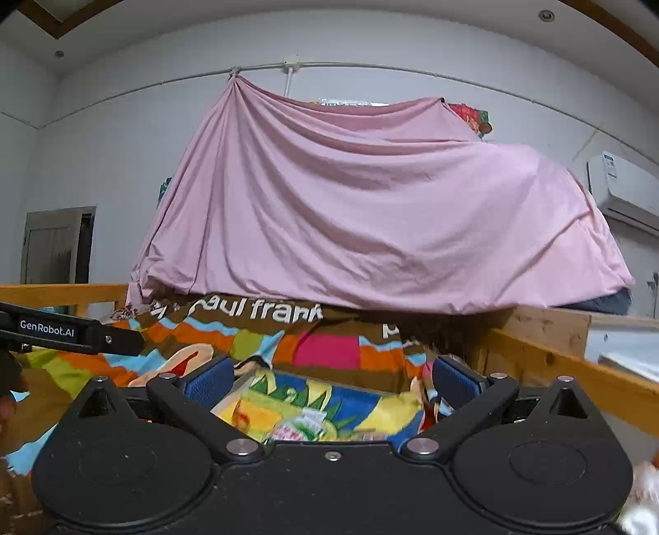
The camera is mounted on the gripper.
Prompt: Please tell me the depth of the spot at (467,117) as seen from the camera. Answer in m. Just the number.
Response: 1.127

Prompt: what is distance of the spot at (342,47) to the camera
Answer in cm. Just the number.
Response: 116.2

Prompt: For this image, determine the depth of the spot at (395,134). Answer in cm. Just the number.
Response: 112.1

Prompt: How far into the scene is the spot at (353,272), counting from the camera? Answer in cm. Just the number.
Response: 81.9

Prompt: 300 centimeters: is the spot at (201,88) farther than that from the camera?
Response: no

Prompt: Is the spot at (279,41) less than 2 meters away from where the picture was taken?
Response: yes

